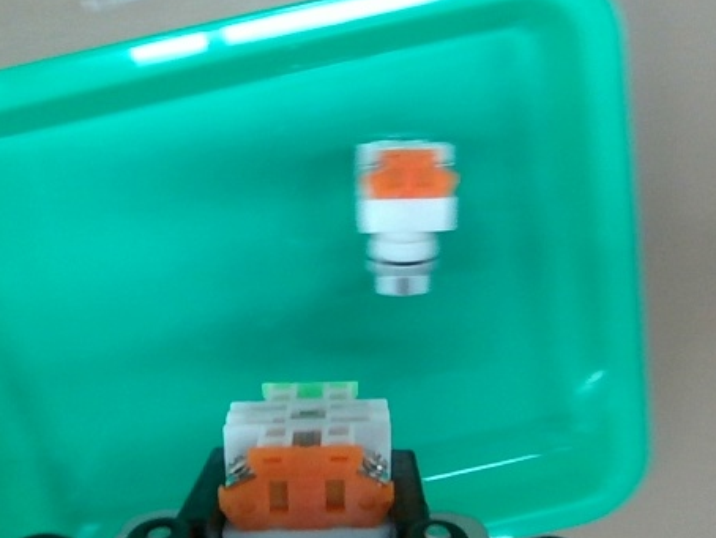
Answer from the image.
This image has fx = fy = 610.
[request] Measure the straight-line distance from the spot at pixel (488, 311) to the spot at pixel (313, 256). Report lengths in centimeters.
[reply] 8.9 cm.
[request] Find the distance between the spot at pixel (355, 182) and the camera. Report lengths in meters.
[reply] 0.271 m.
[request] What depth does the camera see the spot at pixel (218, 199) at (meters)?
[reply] 0.269 m.
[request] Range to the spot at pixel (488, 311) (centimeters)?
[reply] 29.6 cm.
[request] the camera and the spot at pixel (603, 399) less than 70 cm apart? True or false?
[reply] True.
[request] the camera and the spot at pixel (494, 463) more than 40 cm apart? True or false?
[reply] False.
